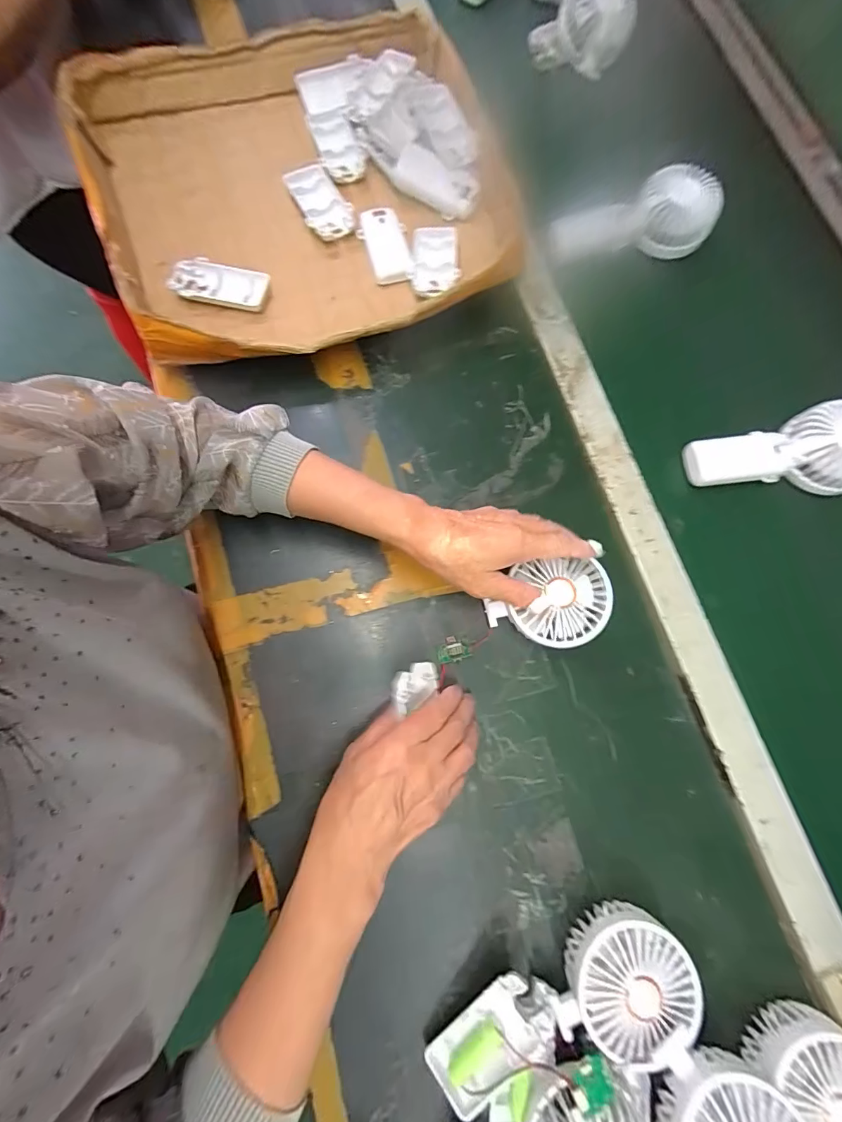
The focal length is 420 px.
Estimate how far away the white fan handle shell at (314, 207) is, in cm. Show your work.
Edge pixels: (303, 167), (341, 239)
Actual size ≈ 9.0 cm
Apparent size = √((341 − 303)² + (239 − 167)²) = 81 px
Depth = focal length × actual size / apparent size = 420 × 9.0 / 81 = 46.7 cm
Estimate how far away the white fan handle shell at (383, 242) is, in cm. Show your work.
Edge pixels: (373, 208), (397, 283)
Actual size ≈ 8.5 cm
Apparent size = √((397 − 373)² + (283 − 208)²) = 79 px
Depth = focal length × actual size / apparent size = 420 × 8.5 / 79 = 45.2 cm
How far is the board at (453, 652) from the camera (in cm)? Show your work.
Edge pixels: (437, 651), (470, 650)
Actual size ≈ 3.0 cm
Apparent size = √((470 − 437)² + (651 − 650)²) = 33 px
Depth = focal length × actual size / apparent size = 420 × 3.0 / 33 = 38.2 cm
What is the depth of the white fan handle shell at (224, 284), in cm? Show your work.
Edge pixels: (170, 273), (267, 297)
Actual size ≈ 10.4 cm
Apparent size = √((267 − 170)² + (297 − 273)²) = 100 px
Depth = focal length × actual size / apparent size = 420 × 10.4 / 100 = 43.7 cm
